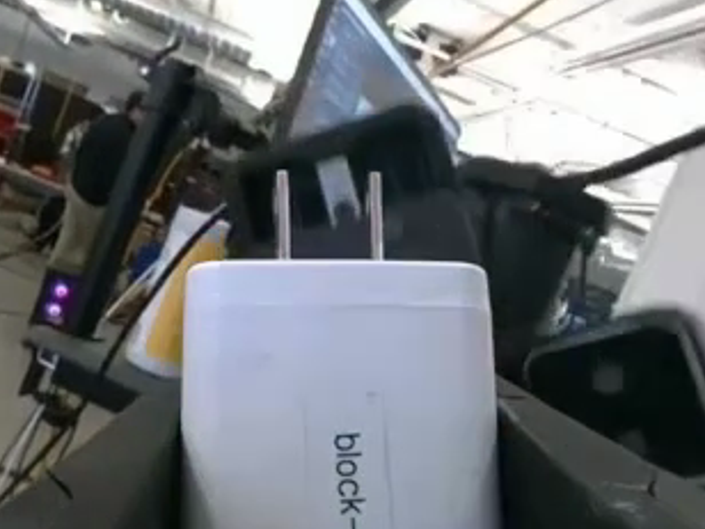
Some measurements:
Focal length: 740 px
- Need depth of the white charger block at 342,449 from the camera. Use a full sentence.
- The white charger block at 342,449 lies at roughly 0.086m from the camera.
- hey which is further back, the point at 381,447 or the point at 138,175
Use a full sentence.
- Of the pair the point at 381,447 and the point at 138,175, the one farther out is the point at 138,175.
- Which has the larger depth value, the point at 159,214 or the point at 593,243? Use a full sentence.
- From the camera's viewpoint, the farther of the point at 159,214 and the point at 593,243 is the point at 159,214.
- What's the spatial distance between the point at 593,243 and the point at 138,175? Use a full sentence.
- Measured point to point, the point at 593,243 and the point at 138,175 are 0.789m apart.
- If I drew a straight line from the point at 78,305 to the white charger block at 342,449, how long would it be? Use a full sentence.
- Between the point at 78,305 and the white charger block at 342,449, the distance is 0.960m.
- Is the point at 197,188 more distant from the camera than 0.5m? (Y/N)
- Y.
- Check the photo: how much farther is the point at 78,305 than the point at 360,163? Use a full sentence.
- Relative to the point at 360,163, the point at 78,305 is further back by 0.770m.
